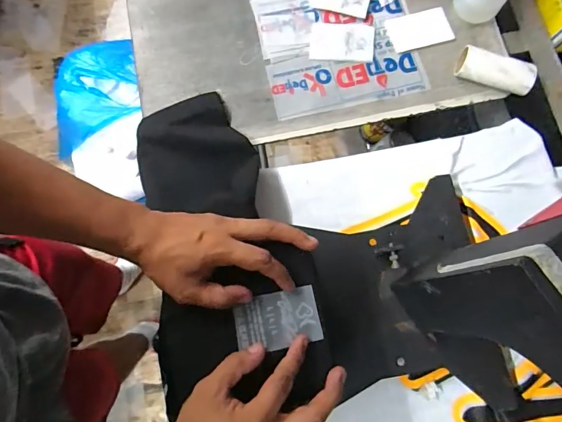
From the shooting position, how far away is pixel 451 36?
599 millimetres

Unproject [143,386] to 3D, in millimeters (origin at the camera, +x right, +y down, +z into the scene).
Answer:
(-432, 551, 1218)

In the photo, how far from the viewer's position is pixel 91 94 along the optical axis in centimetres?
100.9

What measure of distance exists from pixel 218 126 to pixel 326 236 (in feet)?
0.724

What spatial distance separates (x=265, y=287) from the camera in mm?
392

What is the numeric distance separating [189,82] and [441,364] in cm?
51.5

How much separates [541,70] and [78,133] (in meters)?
1.113

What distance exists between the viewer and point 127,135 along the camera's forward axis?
3.778 ft

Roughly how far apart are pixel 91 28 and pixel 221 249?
160.3cm

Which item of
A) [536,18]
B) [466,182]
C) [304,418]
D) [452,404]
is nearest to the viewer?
[304,418]

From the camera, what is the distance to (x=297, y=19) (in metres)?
0.600

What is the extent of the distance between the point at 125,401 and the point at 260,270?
43.25 inches

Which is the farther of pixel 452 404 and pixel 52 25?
pixel 52 25

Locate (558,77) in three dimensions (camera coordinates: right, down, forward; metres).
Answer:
(0.420, -0.202, 0.586)

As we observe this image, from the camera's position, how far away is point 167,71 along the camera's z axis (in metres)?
0.588

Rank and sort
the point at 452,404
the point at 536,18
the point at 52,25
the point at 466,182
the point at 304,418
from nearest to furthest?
the point at 304,418
the point at 452,404
the point at 466,182
the point at 536,18
the point at 52,25

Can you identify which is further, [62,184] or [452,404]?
[452,404]

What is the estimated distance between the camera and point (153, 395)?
1.219 metres

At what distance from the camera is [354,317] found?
46.9 centimetres

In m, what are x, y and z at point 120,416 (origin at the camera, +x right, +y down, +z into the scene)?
(-0.492, 0.631, 1.187)

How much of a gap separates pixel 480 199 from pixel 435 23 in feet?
0.936

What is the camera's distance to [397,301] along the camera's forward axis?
0.482 metres

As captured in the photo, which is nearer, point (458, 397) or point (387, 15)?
point (458, 397)
